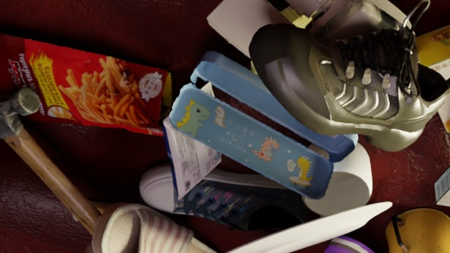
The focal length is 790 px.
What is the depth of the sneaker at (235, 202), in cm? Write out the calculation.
Opposite edges: (139, 186), (311, 212)
Physical span across the view ≈ 23.5 cm
Span in pixels = sqrt((311 - 139)^2 + (212 - 186)^2) = 174 px
Distance from the camera = focal length * physical span / span in pixels = 790 * 23.5 / 174 = 106.7 cm
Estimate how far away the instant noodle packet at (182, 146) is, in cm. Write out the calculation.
Opposite edges: (209, 82), (175, 202)
Physical span across the view ≈ 15.5 cm
Span in pixels = sqrt((209 - 175)^2 + (202 - 82)^2) = 125 px
Distance from the camera = focal length * physical span / span in pixels = 790 * 15.5 / 125 = 98.0 cm
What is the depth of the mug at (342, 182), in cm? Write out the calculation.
Opposite edges: (367, 153), (310, 210)
Physical span across the view ≈ 10.7 cm
Span in pixels = sqrt((367 - 310)^2 + (210 - 153)^2) = 81 px
Distance from the camera = focal length * physical span / span in pixels = 790 * 10.7 / 81 = 104.4 cm
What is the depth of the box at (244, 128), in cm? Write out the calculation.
Opposite edges: (182, 87), (332, 172)
Physical span across the view ≈ 20.0 cm
Span in pixels = sqrt((332 - 182)^2 + (172 - 87)^2) = 172 px
Distance from the camera = focal length * physical span / span in pixels = 790 * 20.0 / 172 = 91.9 cm
